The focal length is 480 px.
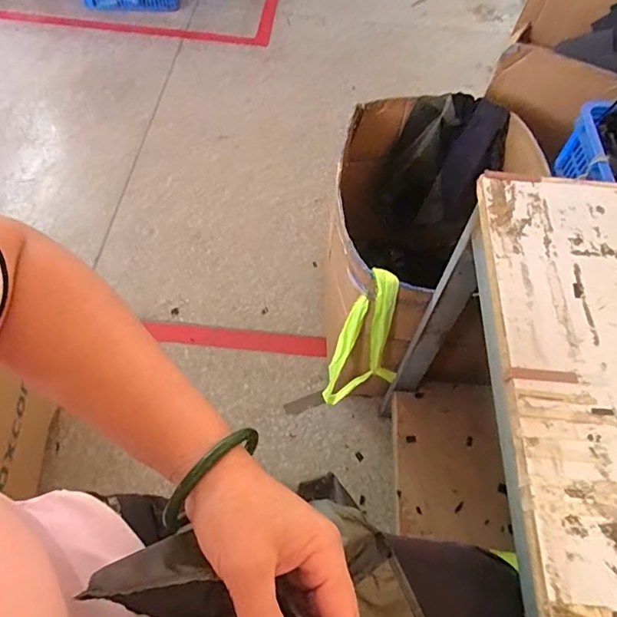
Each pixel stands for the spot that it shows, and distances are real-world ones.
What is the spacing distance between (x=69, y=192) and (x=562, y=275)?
1461mm

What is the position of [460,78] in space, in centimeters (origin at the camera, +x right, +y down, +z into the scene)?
(59.6, -89.9, 187.4)

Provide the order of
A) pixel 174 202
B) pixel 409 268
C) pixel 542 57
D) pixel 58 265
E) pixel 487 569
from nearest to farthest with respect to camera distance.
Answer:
pixel 58 265 → pixel 487 569 → pixel 542 57 → pixel 409 268 → pixel 174 202

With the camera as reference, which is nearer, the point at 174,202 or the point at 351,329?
the point at 351,329

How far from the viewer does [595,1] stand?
1150 millimetres

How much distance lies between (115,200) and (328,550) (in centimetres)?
147.3

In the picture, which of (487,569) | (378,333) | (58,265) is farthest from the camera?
(378,333)

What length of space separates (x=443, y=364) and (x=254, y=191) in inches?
33.37

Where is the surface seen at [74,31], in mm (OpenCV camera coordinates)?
(-913, -1081, 1871)

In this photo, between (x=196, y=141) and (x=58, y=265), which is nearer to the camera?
(x=58, y=265)

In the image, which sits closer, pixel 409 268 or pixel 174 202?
pixel 409 268

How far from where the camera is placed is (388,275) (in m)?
0.786

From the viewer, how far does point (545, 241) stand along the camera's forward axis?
53.4 centimetres

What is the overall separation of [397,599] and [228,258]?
1147 mm

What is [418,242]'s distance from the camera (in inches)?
51.42

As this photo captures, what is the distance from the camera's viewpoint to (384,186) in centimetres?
124.0

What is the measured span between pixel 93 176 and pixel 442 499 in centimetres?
139.7

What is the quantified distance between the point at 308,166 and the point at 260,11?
1.001 meters

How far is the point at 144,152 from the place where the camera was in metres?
1.603

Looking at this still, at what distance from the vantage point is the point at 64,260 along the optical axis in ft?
1.007

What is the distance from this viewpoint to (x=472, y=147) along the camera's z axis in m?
1.096

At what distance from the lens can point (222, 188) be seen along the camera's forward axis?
1.540 m

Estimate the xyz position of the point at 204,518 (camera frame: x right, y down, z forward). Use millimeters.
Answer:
(-56, 113, 257)
